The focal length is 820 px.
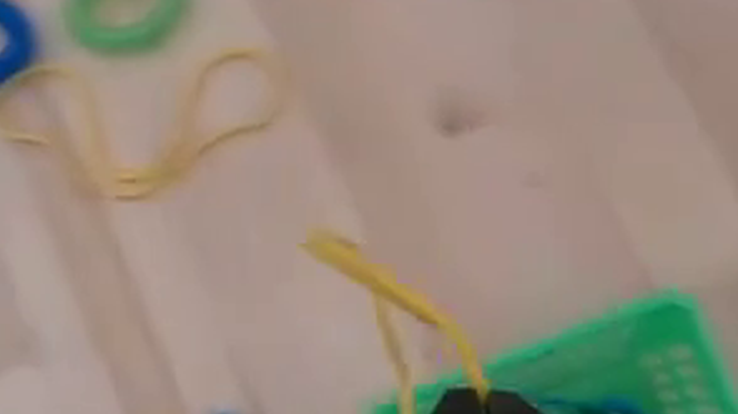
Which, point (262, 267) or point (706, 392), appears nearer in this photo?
point (706, 392)

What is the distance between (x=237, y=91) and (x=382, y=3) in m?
0.071

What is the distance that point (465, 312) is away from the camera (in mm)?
311

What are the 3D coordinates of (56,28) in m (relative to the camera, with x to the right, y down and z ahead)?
(-0.133, -0.075, 0.365)

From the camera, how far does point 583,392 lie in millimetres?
293

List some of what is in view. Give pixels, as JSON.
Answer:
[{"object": "yellow rubber band", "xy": [385, 292]}]

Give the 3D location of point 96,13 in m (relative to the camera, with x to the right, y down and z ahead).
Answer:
(-0.116, -0.081, 0.364)

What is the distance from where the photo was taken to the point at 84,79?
35.7cm

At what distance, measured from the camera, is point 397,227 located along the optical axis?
1.060 ft

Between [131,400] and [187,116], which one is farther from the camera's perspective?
[187,116]

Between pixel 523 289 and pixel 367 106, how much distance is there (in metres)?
0.098

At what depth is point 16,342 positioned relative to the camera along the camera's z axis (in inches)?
12.92

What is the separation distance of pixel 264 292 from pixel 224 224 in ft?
0.108

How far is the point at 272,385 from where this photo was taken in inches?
12.24

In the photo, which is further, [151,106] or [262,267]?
[151,106]

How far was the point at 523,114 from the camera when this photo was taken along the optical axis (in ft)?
1.085

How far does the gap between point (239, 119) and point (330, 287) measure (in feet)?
0.265

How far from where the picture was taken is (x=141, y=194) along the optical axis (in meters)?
0.338
